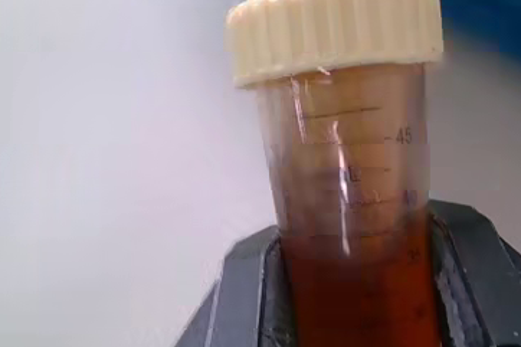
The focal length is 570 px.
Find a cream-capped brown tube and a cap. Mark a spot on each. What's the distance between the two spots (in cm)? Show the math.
Cream-capped brown tube: pixel (333, 51), depth ≈ 7.1 cm
Cap: pixel (349, 19), depth ≈ 7.1 cm
Difference in the image plane ≈ 0.4 cm
Depth difference = 7.1 - 7.1 = 0.0 cm
Distance = √(difference in the image plane² + depth difference²) = √(0.4² + 0.0²) = 0.4 cm
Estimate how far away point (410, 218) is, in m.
0.08
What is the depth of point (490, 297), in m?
0.07
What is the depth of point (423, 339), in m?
0.08
